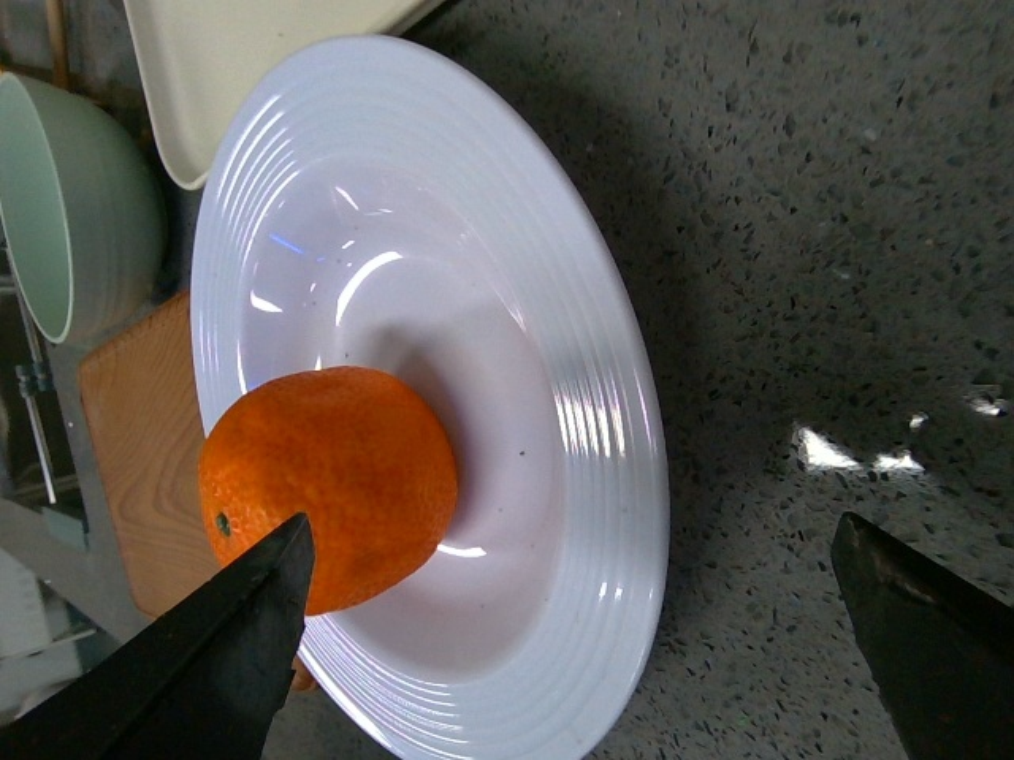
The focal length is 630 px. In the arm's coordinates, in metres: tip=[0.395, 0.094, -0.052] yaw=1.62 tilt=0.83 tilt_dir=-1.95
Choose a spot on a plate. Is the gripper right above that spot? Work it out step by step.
Plate: pixel (610, 398)
Going straight down, the gripper lands at: (662, 481)
Offset right in the image ≈ -0.012 m
Offset up in the image ≈ 0.015 m
Image right, in the arm's axes = (cos(yaw), sin(yaw)) = (cos(1.62), sin(1.62)) = (-0.049, 0.999)
Image up, in the arm's axes = (-sin(yaw), cos(yaw)) = (-0.999, -0.049)
Move = offset right * image right + offset up * image up = -0.012 * (-0.049, 0.999) + 0.015 * (-0.999, -0.049) = (-0.014, -0.013) m
Goal = tip + move = (0.395, 0.094) + (-0.014, -0.013) = (0.381, 0.081) m
Distance to move = sqrt((-0.014)^2 + (-0.013)^2) = 0.019 m
Lined up (within 0.02 m)? 0.019 < 0.02, so yes
